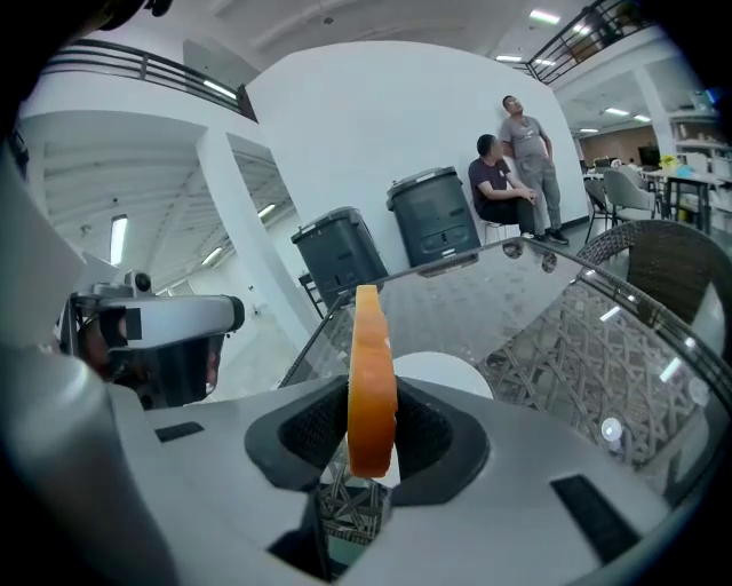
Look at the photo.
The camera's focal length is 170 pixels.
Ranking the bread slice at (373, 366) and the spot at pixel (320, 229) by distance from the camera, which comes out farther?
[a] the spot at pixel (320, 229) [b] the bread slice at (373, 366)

[a] the spot at pixel (320, 229)

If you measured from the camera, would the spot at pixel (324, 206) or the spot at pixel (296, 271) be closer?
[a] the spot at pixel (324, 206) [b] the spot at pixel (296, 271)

[a] the spot at pixel (324, 206)

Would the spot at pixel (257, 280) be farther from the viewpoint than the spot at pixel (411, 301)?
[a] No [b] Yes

[b] Yes

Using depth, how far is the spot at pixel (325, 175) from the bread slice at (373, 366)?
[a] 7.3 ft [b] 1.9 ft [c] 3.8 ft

[a] 7.3 ft

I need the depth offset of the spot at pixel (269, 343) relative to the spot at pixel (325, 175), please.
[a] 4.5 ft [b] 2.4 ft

[a] 4.5 ft

